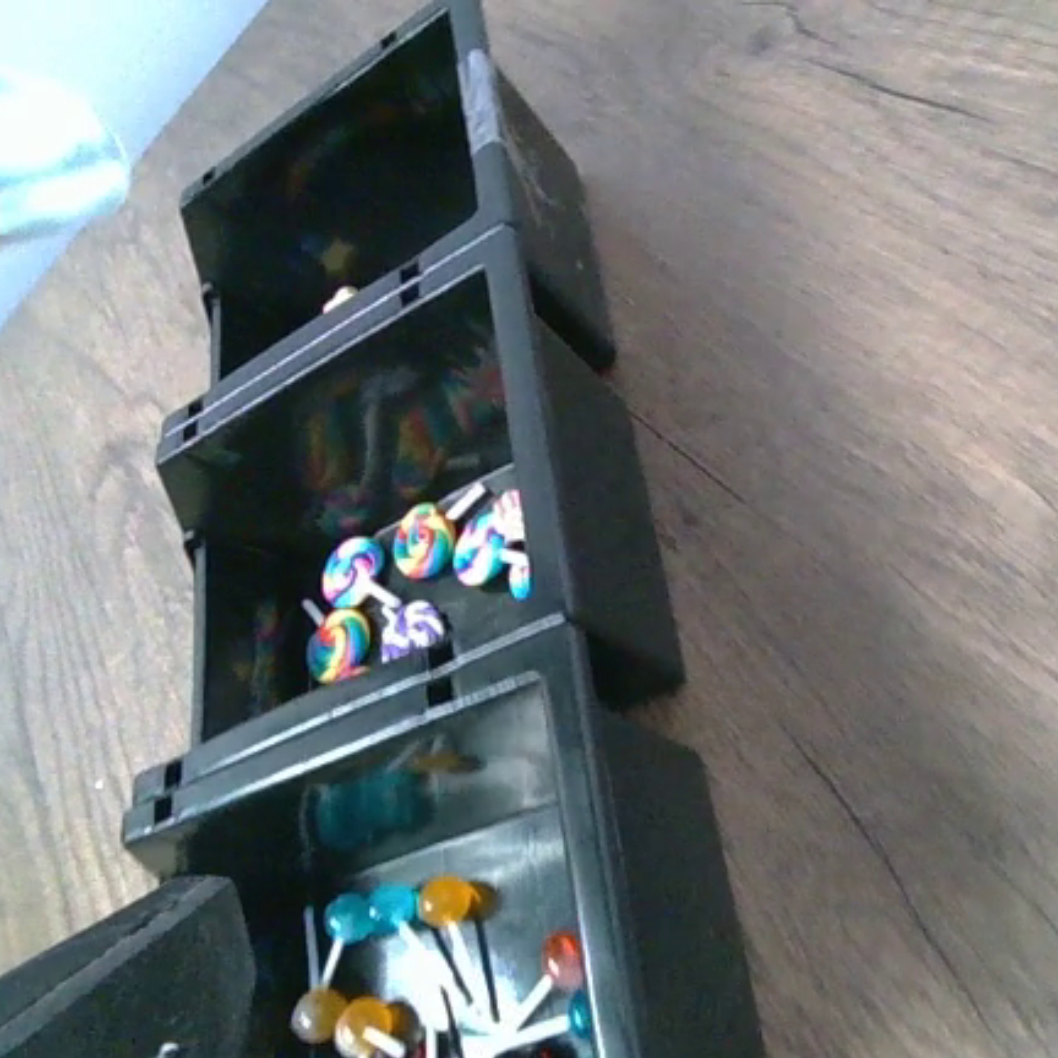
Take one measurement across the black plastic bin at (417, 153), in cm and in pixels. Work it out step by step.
Physical size ≈ 15.7 cm
Opposite edges: (191, 248), (576, 174)
Size in the image = sqrt((576 - 191)^2 + (248 - 174)^2) = 392 px
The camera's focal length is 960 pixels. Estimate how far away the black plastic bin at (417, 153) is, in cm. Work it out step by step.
Depth = focal length * physical size / size in the image = 960 * 15.7 / 392 = 38.4 cm
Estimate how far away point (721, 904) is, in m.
0.233
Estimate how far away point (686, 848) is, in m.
0.225
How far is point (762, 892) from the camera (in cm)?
24.1
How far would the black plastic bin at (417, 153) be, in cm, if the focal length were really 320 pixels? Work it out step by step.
Depth = focal length * physical size / size in the image = 320 * 15.7 / 392 = 12.8 cm
